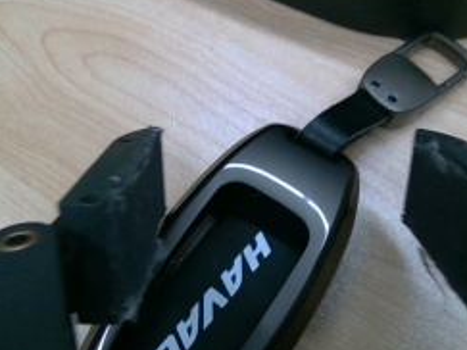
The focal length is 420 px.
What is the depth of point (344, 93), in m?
0.136
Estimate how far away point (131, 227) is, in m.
0.072
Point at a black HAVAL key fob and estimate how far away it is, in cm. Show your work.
Position in the image: (256, 229)
Opposite edges: (211, 168), (341, 254)
Span in pixels = sqrt((341 - 211)^2 + (254 - 168)^2) = 156 px
Actual span ≈ 3.6 cm
Depth = focal length * actual span / span in pixels = 420 * 3.6 / 156 = 9.7 cm
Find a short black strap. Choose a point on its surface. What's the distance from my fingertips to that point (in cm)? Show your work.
Where the fingertips would meet: pixel (284, 166), depth ≈ 11.2 cm
Short black strap: pixel (396, 91), depth ≈ 11.9 cm
Forward = object depth - fingertip depth = 11.9 - 11.2 = 0.7 cm
Right of the fingertips ≈ 3.3 cm
Down from the fingertips ≈ -2.1 cm
Total distance = sqrt(forward^2 + right^2 + down^2) = sqrt(0.7^2 + 3.3^2 + (-2.1)^2) = 4.0 cm
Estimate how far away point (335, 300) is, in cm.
10.5
